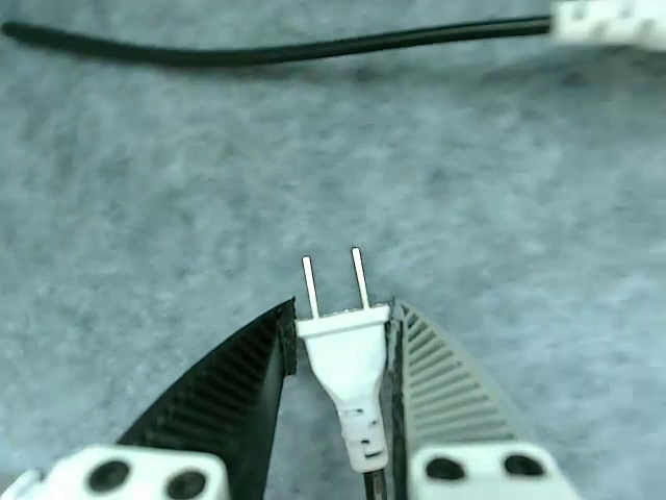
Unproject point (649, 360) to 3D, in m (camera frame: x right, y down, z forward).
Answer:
(0.071, 0.025, 0.106)

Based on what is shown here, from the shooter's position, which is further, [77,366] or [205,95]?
[77,366]

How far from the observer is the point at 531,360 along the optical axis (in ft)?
0.36

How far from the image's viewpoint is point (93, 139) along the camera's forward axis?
0.11 meters

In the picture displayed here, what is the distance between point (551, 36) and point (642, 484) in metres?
0.11

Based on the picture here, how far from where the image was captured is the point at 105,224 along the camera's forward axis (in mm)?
112

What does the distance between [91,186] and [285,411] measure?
0.07 m

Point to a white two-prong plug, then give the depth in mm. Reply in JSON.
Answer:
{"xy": [349, 359], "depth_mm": 115}

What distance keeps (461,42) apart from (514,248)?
0.04 meters

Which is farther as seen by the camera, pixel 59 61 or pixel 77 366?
pixel 77 366

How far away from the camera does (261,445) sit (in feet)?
0.30

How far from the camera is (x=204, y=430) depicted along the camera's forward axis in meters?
0.08

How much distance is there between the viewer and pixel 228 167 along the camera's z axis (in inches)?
4.14

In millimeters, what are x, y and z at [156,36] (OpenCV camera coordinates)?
(-37, -45, 99)

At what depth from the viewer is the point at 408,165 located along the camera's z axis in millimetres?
101

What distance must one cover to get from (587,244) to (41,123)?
12.4 centimetres

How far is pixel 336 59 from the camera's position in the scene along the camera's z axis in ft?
0.32
